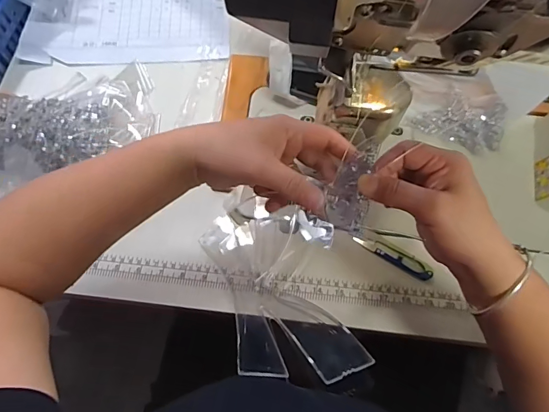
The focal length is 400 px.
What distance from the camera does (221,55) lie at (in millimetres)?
576

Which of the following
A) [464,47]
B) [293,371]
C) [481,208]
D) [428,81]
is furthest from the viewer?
[428,81]

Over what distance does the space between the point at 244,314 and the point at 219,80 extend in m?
0.318

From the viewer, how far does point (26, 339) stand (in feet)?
0.904

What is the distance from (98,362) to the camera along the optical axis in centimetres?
115.3

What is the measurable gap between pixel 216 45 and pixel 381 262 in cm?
38.1

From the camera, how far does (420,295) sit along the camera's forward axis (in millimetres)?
460

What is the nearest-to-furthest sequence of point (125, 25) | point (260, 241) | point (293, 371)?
point (293, 371)
point (260, 241)
point (125, 25)

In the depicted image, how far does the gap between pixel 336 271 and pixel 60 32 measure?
519 millimetres

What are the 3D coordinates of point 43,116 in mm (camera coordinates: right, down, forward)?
(-254, -98, 450)

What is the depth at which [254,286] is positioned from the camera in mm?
460

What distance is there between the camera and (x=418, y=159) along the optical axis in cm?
30.0

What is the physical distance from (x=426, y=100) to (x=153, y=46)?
0.390 m

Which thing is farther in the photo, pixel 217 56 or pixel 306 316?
pixel 217 56

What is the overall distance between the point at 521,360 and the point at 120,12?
662mm

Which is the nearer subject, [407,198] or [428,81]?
[407,198]

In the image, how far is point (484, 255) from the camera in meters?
0.283

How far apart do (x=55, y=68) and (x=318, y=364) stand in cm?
52.5

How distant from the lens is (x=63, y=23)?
598 millimetres

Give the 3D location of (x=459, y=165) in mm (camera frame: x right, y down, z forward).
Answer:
(134, -29, 288)

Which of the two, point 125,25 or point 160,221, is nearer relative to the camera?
point 160,221

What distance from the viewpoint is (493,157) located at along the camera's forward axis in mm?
496

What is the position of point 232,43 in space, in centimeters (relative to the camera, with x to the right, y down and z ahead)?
(-6.1, -23.7, 58.8)
